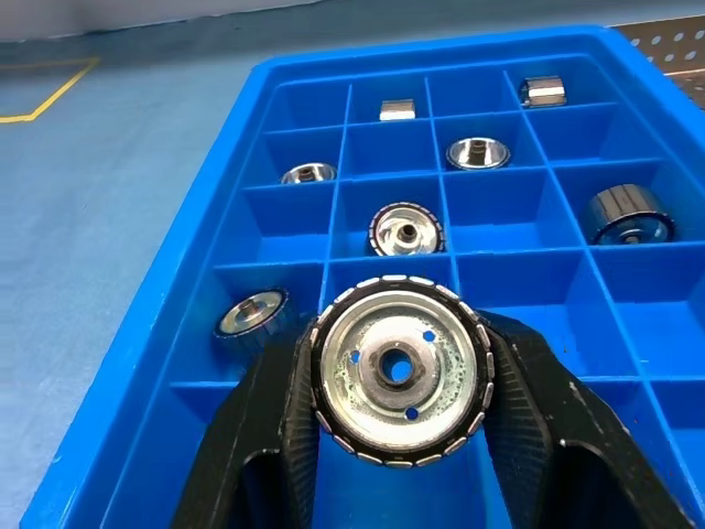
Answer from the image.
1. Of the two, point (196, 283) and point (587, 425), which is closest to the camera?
Point (587, 425).
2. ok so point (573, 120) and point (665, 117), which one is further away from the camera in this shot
Point (573, 120).
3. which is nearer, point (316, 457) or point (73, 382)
Point (316, 457).
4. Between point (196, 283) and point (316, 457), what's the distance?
10.0 centimeters.
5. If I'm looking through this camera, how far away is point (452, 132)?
23.8 centimeters.
